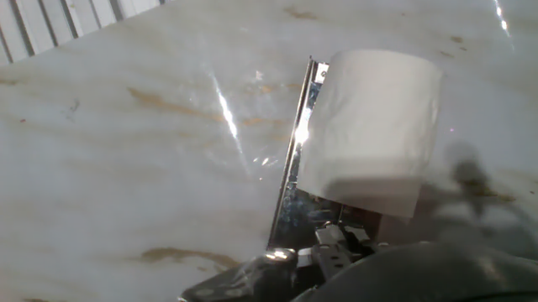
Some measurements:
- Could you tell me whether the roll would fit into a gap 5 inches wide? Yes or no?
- yes
